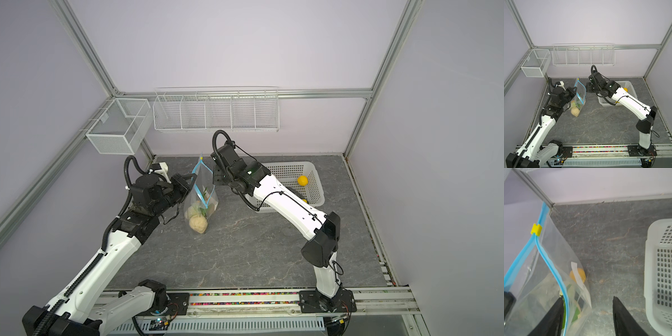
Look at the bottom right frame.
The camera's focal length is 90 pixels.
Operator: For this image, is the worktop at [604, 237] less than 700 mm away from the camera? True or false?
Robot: true
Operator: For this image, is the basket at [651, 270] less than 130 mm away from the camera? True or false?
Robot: false
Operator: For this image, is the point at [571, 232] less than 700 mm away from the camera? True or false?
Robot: true
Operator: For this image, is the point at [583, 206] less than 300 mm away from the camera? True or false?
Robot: false
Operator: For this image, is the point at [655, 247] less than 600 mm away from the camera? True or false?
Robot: true
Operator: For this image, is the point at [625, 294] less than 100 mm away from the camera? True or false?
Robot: false
